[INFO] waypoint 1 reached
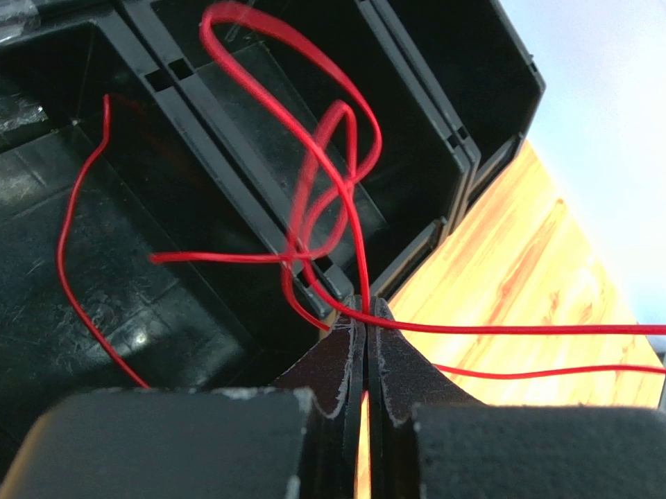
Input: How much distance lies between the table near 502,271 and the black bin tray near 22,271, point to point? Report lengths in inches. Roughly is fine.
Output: roughly 13 in
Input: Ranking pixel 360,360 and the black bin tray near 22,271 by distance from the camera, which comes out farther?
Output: the black bin tray near 22,271
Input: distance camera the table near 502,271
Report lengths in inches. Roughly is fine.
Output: roughly 14 in
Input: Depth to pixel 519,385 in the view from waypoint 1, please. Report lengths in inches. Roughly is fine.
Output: roughly 14 in
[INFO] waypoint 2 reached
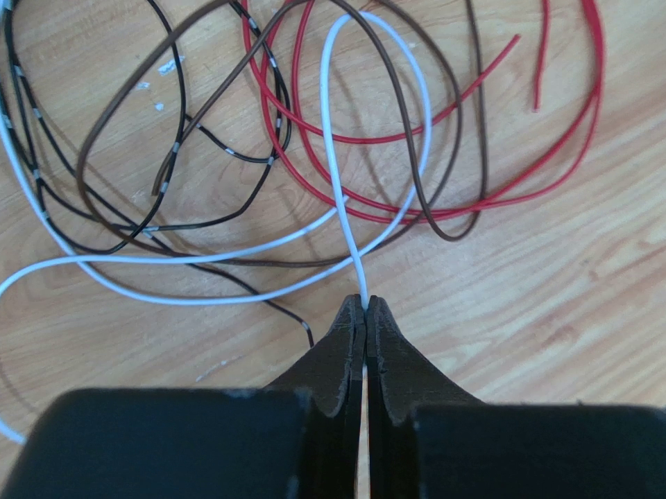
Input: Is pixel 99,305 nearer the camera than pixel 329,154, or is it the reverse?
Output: pixel 329,154
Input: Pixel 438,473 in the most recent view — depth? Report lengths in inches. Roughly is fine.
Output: roughly 1 in
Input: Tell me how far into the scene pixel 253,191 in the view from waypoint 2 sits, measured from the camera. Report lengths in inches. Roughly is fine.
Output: roughly 6 in
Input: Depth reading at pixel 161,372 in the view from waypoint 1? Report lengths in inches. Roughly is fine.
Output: roughly 8 in
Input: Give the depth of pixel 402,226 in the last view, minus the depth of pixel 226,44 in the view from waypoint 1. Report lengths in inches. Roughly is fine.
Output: -4 in
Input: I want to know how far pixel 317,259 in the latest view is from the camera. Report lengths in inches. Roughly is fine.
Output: roughly 6 in
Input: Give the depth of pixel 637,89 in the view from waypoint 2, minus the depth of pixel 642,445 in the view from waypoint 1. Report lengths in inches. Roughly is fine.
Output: 5 in
